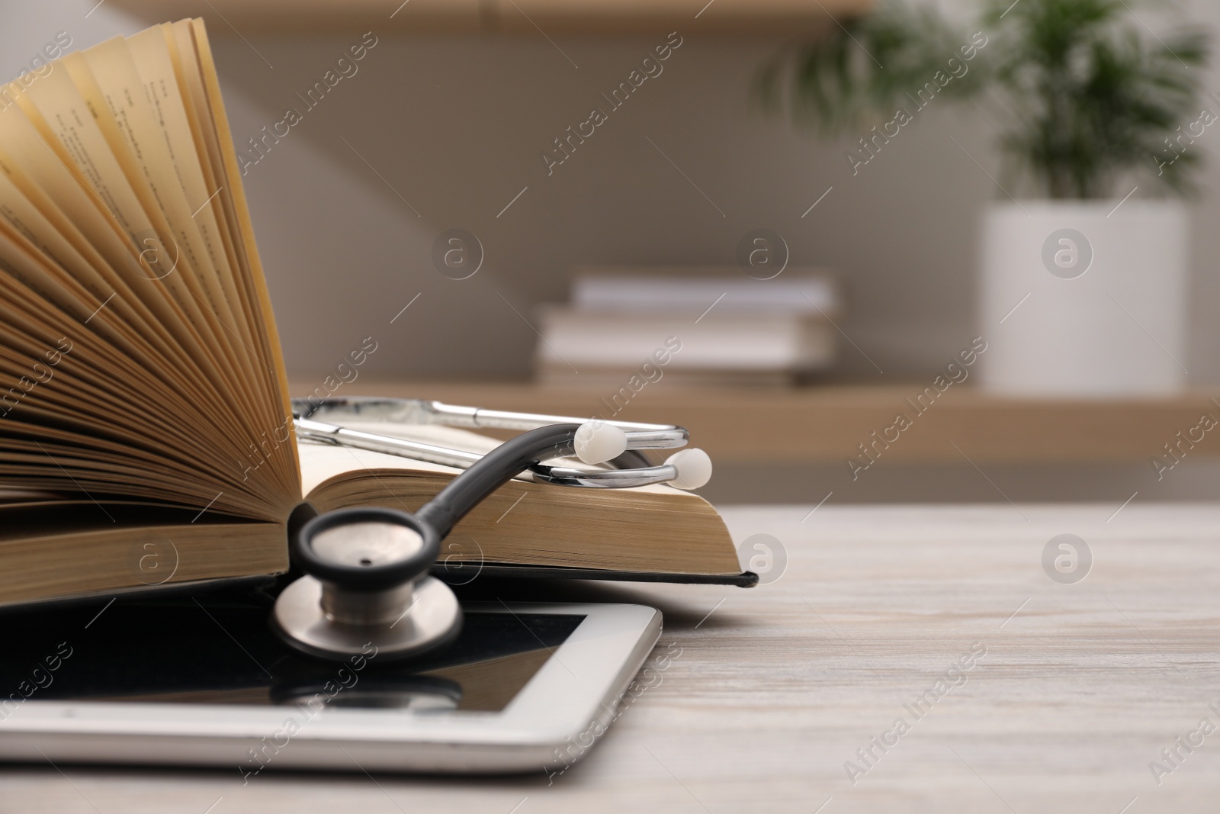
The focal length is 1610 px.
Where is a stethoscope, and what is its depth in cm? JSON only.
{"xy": [402, 545], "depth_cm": 43.5}
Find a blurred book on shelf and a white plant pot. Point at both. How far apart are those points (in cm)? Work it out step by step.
Blurred book on shelf: pixel (692, 327), depth ≈ 104.7 cm
White plant pot: pixel (1085, 298), depth ≈ 103.3 cm
Difference across the image ≈ 25.2 cm
Depth difference = 104.7 − 103.3 = 1.4 cm
Straight-line distance = √(difference across the image² + depth difference²) = √(25.2² + 1.4²) = 25.2 cm
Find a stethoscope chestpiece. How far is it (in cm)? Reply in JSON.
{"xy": [366, 588], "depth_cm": 42.6}
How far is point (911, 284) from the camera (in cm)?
122.9
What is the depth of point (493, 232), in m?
1.238
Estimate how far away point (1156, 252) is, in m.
1.030
